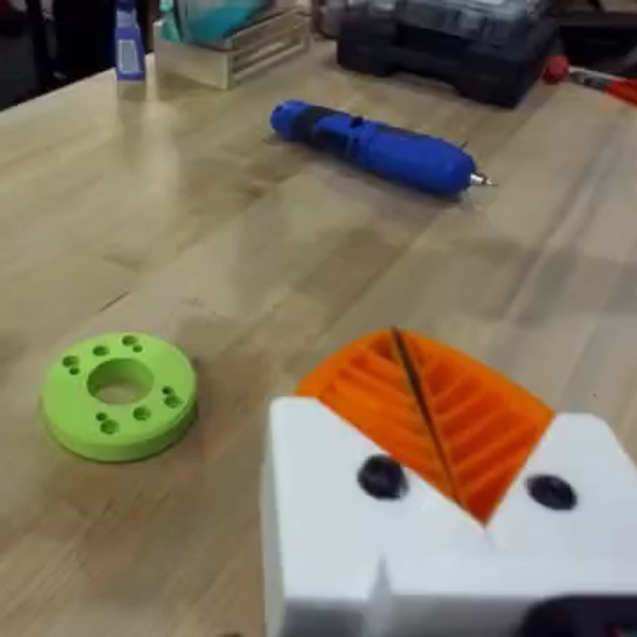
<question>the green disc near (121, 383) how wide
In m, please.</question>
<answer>0.086 meters.</answer>
